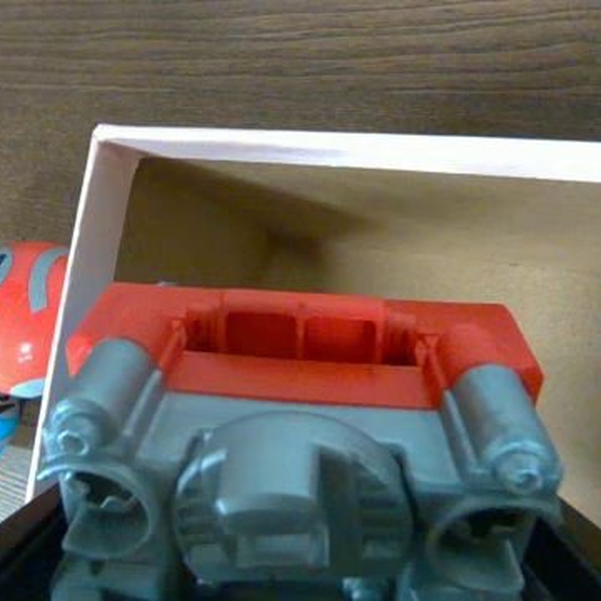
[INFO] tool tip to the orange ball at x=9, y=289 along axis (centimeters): 10.0
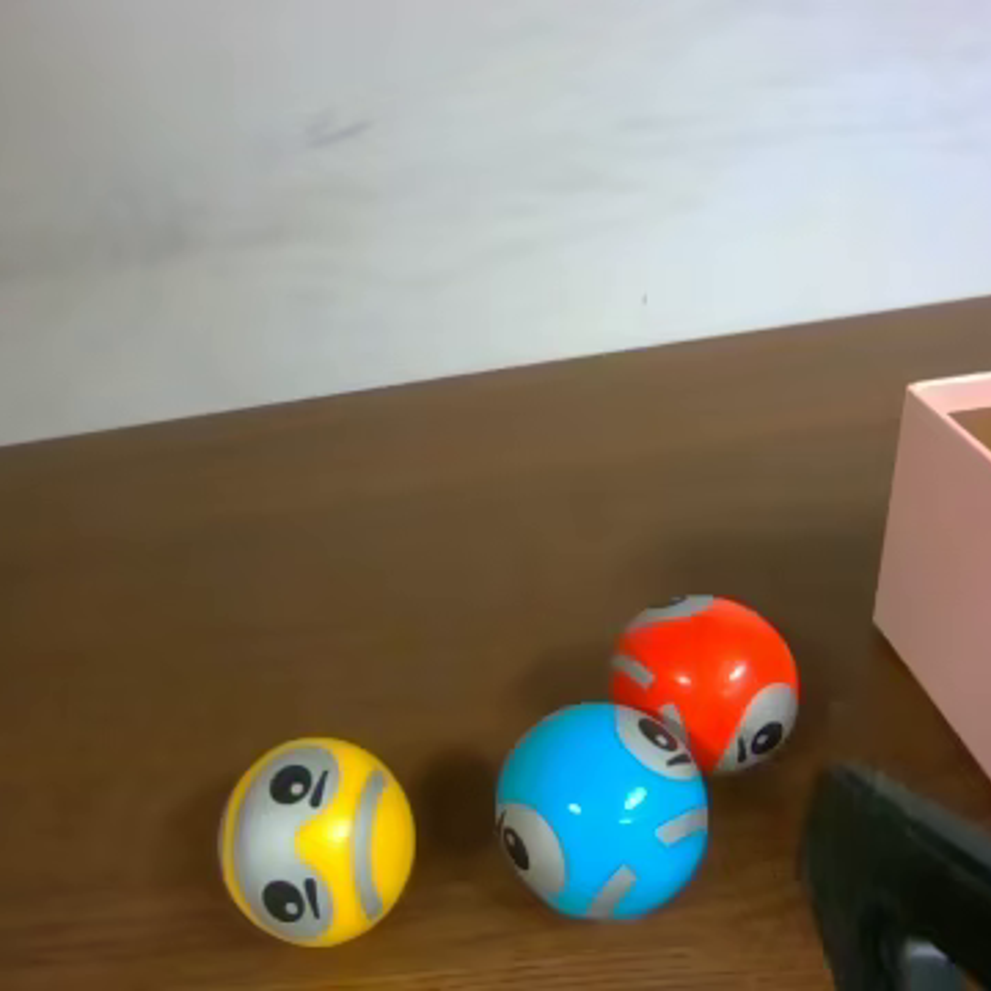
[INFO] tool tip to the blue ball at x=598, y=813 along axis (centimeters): 10.2
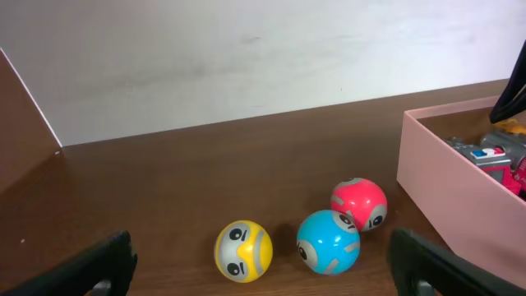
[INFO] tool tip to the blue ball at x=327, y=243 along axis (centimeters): 10.2
